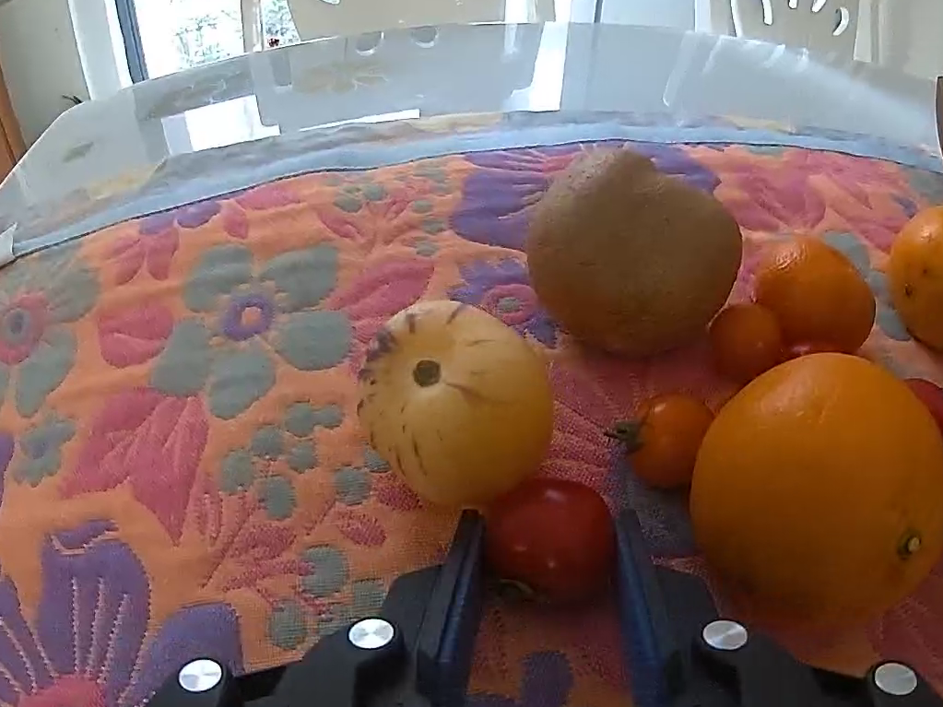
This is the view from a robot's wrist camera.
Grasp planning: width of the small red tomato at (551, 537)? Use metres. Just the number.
0.026

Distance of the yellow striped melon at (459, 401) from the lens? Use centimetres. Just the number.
10.8

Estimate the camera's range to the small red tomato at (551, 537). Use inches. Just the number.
4.3

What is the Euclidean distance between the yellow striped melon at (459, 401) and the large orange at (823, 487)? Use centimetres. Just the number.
6.9

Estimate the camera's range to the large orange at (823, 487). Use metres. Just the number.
0.091

